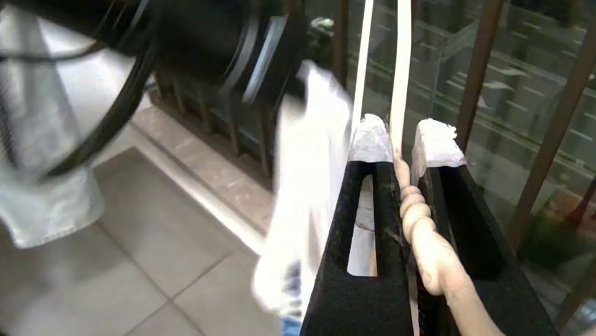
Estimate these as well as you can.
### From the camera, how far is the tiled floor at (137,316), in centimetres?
Estimated at 143.4 cm.

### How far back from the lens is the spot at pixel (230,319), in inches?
53.8 in.

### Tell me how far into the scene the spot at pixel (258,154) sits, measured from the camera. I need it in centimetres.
Somewhere near 131.5 cm.

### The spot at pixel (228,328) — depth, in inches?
The spot at pixel (228,328) sits about 53.2 in away.

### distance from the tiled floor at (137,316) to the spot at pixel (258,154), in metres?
About 0.594 m.

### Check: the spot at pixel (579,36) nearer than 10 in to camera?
No

